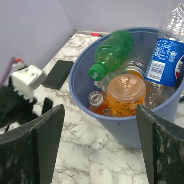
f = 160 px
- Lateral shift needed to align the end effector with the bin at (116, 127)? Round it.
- right by 3 cm
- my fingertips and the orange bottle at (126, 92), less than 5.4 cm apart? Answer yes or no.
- no
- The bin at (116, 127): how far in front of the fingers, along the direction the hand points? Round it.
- about 6 cm
